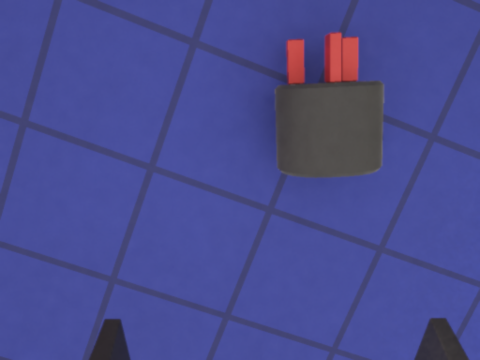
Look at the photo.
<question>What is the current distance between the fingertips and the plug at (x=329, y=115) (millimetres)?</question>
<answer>79 millimetres</answer>
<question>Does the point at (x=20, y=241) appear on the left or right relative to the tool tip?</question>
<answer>left</answer>
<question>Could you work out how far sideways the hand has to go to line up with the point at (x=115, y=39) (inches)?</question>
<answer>left by 2.4 inches</answer>
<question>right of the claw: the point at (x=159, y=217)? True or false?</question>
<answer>false</answer>
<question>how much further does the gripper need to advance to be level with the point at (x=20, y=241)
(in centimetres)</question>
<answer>6.8 centimetres</answer>
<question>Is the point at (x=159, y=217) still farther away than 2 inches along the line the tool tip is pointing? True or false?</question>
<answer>true</answer>
